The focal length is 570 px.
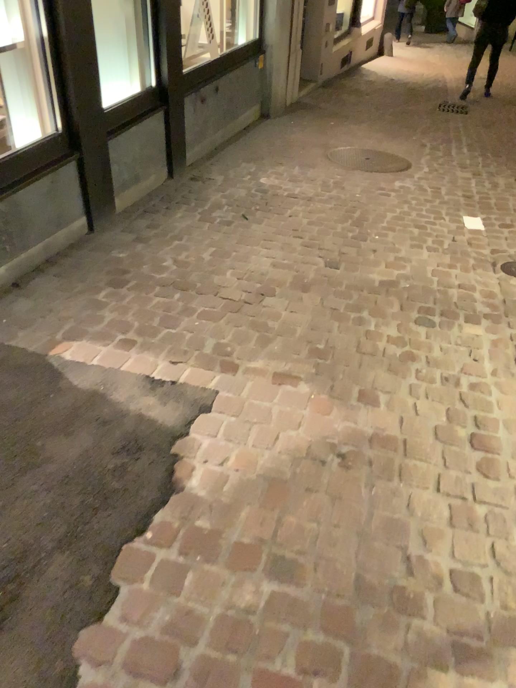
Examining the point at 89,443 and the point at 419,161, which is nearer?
the point at 89,443

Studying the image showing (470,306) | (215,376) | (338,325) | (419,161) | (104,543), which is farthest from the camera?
(419,161)

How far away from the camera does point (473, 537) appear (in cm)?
152

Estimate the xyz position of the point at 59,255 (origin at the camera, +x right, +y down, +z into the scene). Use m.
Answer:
(-0.97, -0.40, 2.79)

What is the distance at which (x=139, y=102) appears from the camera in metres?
3.37

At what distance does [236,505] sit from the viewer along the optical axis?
156cm

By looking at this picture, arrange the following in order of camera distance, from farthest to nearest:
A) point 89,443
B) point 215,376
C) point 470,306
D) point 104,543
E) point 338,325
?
point 470,306 → point 338,325 → point 215,376 → point 89,443 → point 104,543

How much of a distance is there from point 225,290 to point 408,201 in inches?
73.9

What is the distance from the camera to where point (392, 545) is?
1479 mm

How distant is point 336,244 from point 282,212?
0.52m

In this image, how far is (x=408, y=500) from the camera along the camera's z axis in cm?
162

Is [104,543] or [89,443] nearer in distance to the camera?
[104,543]

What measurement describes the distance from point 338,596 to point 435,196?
10.9 ft

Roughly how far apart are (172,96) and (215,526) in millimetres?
2975

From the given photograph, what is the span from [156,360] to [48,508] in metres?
0.72

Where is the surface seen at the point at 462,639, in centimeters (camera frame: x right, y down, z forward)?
(46, 68, 128)

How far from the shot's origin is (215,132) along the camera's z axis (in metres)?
4.63

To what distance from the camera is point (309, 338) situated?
90.9 inches

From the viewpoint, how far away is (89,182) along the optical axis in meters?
2.91

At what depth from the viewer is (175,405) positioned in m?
1.89

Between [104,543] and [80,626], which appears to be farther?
[104,543]

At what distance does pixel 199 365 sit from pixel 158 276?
0.74 metres

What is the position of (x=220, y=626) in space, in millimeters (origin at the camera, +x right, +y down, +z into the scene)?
(-81, 645, 1265)
